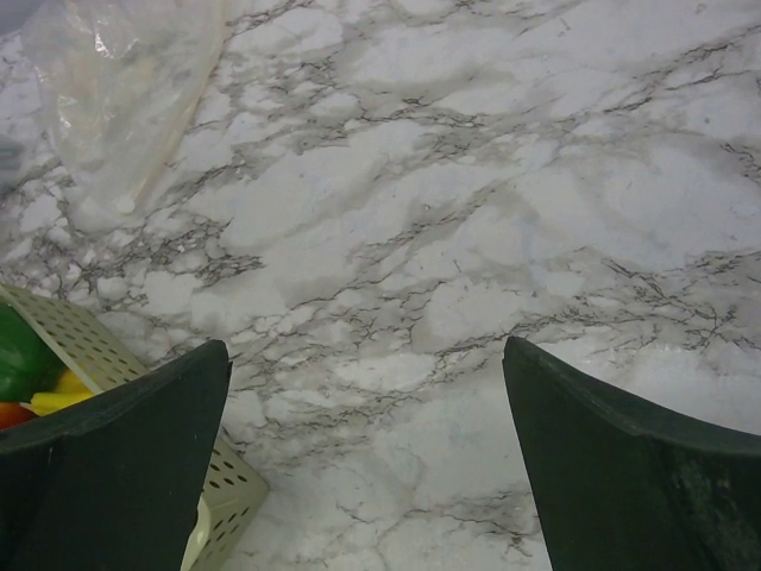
How far forward along the tool axis does the basket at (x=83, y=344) sit relative to the gripper's fingertips? A rough figure will do. -> Around 12 centimetres
Left or right: which way must the jaws travel to line up with the basket? -> Left
